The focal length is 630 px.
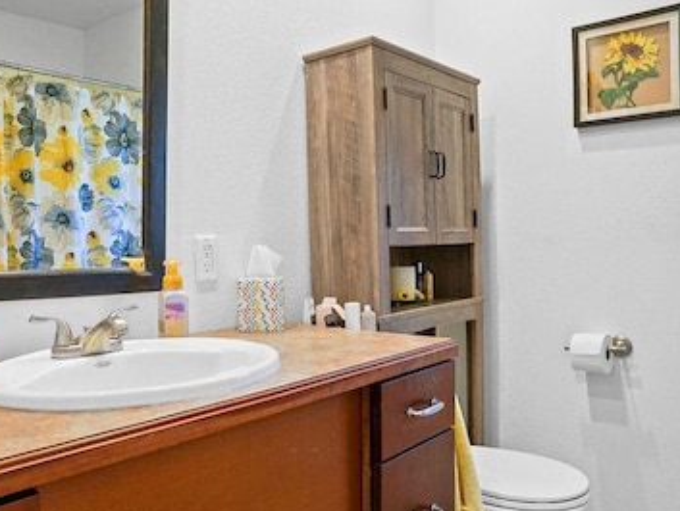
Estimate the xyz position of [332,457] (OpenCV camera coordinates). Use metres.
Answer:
(-0.02, 0.38, 1.22)

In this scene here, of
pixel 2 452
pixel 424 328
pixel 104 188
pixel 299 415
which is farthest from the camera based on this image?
pixel 424 328

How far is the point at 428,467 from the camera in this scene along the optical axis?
1.45m

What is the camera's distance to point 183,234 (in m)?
1.64

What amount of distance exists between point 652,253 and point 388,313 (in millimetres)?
929

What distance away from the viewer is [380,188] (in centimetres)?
187

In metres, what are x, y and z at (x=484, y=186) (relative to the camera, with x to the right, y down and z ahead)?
(0.56, -0.28, 2.55)

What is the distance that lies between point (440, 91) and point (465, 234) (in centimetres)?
52

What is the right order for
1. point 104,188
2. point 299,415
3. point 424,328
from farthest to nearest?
point 424,328 → point 104,188 → point 299,415

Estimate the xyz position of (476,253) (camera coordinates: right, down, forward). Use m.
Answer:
(0.50, -0.01, 2.42)

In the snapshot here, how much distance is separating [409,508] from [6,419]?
863 mm

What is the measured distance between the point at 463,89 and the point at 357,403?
4.66ft

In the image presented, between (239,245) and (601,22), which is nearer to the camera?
(239,245)

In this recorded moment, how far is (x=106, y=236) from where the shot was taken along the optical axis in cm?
146

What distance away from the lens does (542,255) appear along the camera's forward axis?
7.91ft

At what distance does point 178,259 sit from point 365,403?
65cm

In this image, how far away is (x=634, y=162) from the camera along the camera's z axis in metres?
2.20

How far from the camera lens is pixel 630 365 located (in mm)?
2233

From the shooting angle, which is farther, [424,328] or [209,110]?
[424,328]

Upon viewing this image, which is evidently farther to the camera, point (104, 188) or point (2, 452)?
point (104, 188)

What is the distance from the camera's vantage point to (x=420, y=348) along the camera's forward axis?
145cm

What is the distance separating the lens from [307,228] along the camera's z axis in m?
2.02

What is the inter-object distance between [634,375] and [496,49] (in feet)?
4.18
